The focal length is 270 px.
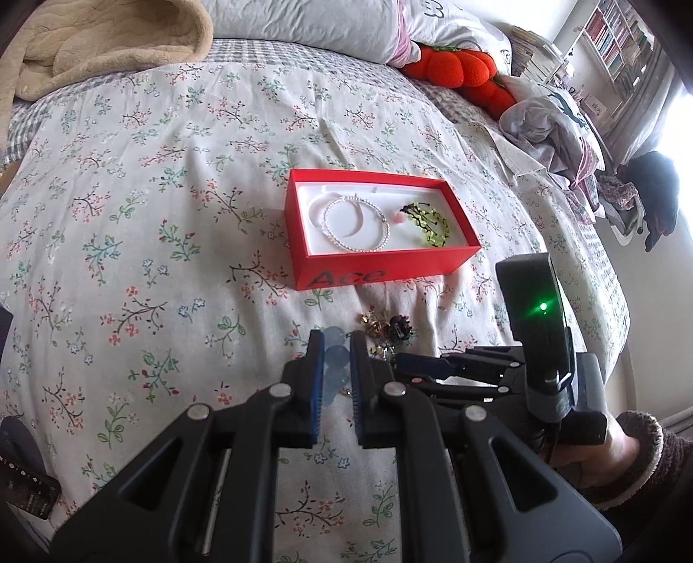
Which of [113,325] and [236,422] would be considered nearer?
[236,422]

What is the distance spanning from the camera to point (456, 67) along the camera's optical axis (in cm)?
57.9

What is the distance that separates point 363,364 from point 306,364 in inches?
0.81

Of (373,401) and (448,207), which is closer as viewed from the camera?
(373,401)

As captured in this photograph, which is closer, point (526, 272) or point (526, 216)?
point (526, 272)

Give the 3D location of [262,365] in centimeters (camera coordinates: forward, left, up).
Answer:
(19.0, 5.5, -7.1)

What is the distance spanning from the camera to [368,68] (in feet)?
1.787

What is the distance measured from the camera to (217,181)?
251 millimetres

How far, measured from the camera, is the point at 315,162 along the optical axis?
11.99 inches

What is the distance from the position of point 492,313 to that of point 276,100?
1.421ft

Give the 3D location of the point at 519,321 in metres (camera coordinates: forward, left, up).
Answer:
(0.104, -0.089, -0.024)

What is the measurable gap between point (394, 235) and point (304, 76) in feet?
1.133

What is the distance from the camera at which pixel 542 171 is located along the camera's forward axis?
50.3cm

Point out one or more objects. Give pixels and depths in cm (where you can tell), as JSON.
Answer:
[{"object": "floral bedspread", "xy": [152, 217], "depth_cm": 21.0}, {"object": "orange plush", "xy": [459, 69], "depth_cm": 58.4}, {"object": "beige blanket", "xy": [87, 43]}]

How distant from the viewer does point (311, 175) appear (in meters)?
0.232

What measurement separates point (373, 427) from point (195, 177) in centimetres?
27.8

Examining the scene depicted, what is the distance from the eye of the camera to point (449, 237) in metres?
0.258

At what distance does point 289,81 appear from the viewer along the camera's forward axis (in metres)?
0.356
